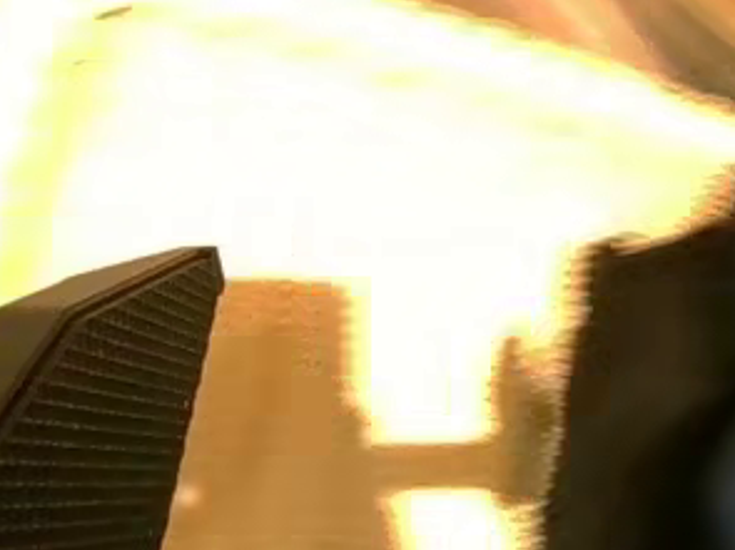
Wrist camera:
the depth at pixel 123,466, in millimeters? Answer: 95 mm
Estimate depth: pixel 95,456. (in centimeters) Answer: 9.0 cm
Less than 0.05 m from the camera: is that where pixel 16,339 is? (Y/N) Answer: N
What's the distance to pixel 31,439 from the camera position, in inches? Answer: 3.1 in
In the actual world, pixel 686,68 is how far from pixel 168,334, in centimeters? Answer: 24.7 cm
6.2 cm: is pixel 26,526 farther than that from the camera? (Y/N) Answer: Y
